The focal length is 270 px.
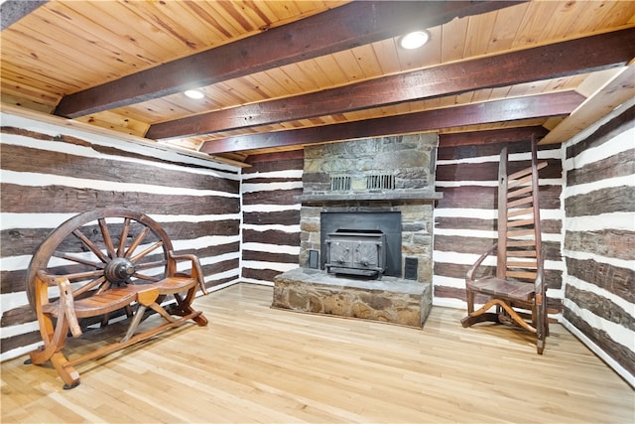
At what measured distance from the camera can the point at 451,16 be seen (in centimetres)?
117

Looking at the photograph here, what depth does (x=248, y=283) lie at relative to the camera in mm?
4727

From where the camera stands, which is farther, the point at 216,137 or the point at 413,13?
the point at 216,137

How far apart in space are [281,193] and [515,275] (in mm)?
3301

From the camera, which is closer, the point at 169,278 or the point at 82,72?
the point at 82,72

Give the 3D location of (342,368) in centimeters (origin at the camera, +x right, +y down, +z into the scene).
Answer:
(20, 123, 212)

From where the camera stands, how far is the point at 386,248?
3.56 metres

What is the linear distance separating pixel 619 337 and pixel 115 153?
16.0ft

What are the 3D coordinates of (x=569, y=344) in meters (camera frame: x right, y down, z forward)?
(2.35, 1.23, 2.53)

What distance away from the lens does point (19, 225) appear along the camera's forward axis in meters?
2.26

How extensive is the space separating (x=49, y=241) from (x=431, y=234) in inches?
148

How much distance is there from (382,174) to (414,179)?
404 millimetres

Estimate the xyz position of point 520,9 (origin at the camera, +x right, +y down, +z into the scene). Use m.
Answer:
(1.02, -1.01, 1.36)

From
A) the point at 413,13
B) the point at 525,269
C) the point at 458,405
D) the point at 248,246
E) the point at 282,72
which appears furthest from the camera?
the point at 248,246

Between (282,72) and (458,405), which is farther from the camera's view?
(282,72)

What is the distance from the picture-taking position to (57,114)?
2.44 m

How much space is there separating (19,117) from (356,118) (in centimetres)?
304

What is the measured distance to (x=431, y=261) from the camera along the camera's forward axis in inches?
132

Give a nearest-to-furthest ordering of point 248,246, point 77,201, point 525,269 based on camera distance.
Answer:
point 77,201 < point 525,269 < point 248,246

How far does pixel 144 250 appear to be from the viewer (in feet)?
9.90

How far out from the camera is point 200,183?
159 inches

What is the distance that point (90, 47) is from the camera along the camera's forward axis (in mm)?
1702

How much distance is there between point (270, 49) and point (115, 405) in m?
2.35
